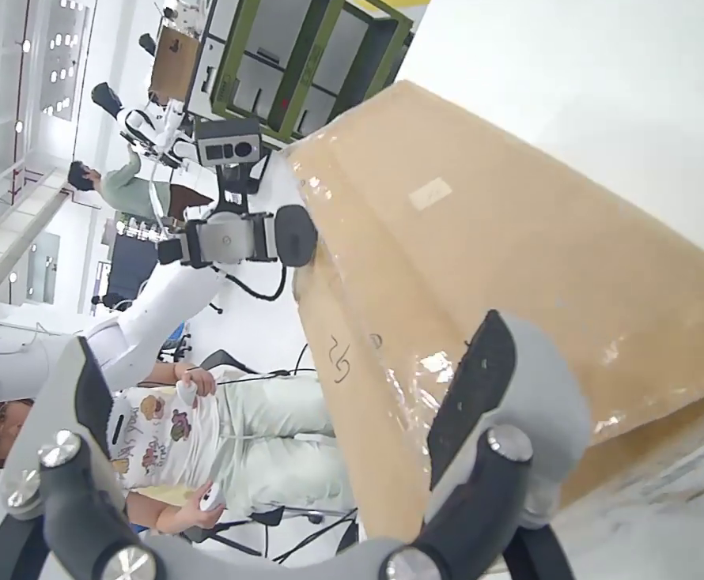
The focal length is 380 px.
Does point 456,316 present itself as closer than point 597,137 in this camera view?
Yes

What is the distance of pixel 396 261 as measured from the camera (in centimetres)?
23.3

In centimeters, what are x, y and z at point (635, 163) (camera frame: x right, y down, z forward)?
(21.5, -9.6, 31.5)

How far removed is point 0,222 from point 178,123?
13.615ft

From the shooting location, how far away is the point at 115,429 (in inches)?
32.55

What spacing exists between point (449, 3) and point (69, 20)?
22.247 feet

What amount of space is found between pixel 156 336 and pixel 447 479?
23.27 inches

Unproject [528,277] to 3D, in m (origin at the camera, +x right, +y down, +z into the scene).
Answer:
(0.079, -0.005, 0.185)

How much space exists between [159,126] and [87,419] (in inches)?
131.03

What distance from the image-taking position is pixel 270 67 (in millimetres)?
1722

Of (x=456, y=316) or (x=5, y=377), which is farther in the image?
(x=5, y=377)

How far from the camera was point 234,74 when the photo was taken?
60.30 inches

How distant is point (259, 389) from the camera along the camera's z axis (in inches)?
39.20

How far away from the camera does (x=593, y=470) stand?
16.4cm

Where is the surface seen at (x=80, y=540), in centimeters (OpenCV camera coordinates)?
(-4.6, 4.3, 5.3)

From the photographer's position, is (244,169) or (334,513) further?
(334,513)

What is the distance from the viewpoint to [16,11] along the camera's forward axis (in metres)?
4.258

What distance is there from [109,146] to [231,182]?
6.274 meters

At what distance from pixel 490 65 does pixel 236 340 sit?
2.662 metres

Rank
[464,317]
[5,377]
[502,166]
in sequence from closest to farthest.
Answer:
1. [464,317]
2. [502,166]
3. [5,377]

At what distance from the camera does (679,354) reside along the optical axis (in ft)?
0.462

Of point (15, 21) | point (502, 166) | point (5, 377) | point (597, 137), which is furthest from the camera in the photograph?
point (15, 21)

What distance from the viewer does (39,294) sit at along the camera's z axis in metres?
4.804
